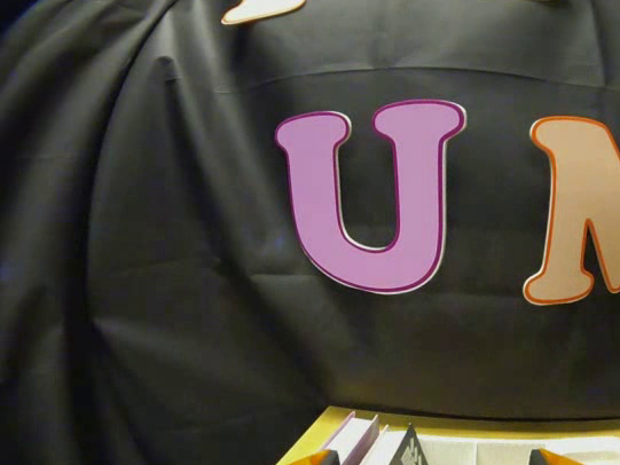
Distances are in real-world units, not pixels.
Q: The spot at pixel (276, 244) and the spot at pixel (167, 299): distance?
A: roughly 24.7 centimeters
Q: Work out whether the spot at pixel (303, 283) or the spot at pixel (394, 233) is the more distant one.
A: the spot at pixel (303, 283)
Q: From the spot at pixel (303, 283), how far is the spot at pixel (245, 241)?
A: roughly 13.9 centimeters
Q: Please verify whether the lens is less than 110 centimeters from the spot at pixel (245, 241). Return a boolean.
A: true
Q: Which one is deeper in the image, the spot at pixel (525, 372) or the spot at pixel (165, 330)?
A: the spot at pixel (165, 330)
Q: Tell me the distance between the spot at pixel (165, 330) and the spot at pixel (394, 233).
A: roughly 47.5 centimeters
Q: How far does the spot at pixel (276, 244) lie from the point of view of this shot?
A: roughly 64.8 centimeters
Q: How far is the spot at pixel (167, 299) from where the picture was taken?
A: roughly 66.5 centimeters
